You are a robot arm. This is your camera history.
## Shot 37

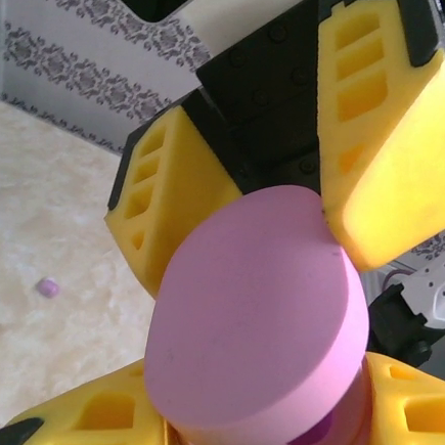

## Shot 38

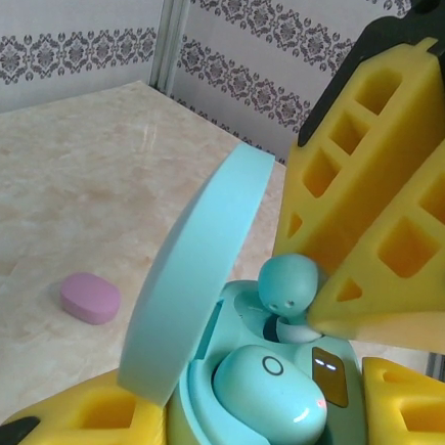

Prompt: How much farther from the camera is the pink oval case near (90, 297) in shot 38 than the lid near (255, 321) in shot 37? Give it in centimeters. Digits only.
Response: 32.5

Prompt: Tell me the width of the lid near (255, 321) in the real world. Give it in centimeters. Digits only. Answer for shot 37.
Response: 4.1

